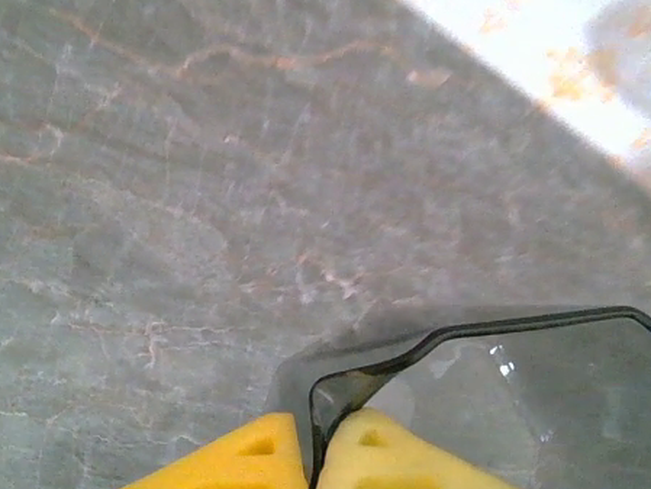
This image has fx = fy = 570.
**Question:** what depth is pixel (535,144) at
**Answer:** 41.7 centimeters

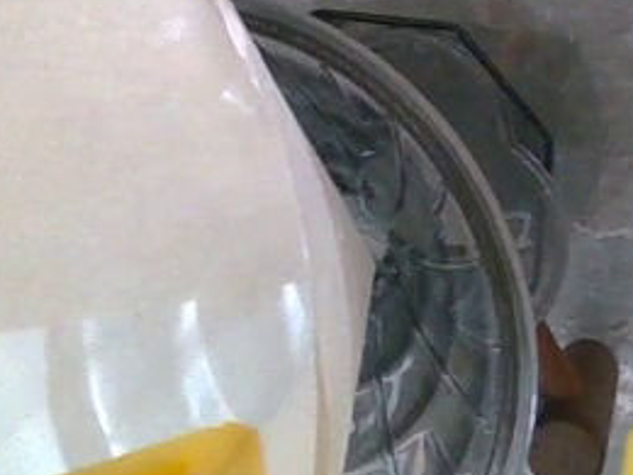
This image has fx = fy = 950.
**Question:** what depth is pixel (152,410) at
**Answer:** 14.0 centimeters

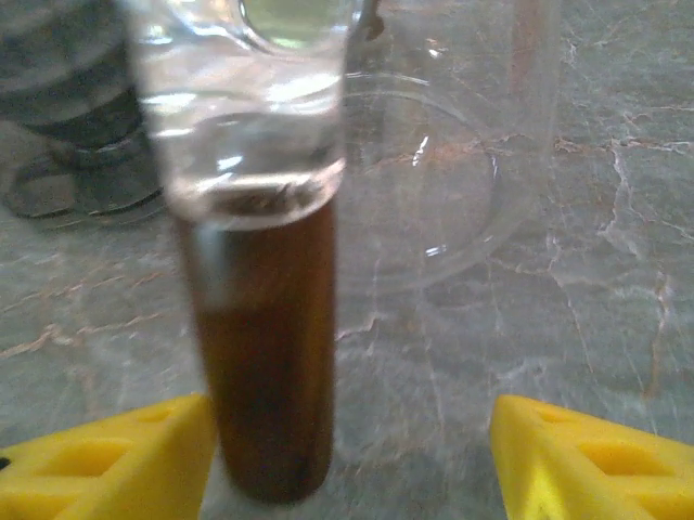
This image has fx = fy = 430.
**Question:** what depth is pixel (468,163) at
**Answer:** 15.8 centimeters

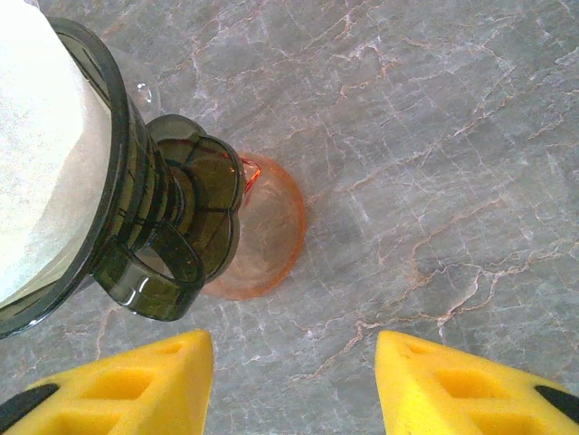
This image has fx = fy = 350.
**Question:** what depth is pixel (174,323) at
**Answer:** 27.5 centimeters

